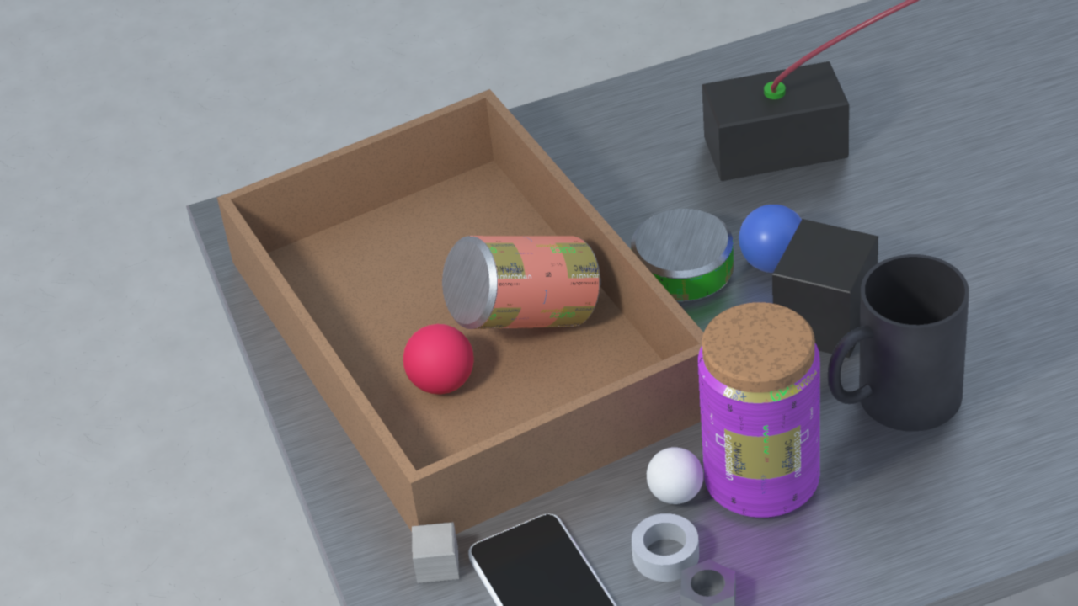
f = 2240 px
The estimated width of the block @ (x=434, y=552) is 0.03 meters.
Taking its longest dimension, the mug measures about 0.13 meters.
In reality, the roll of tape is 0.05 meters wide.
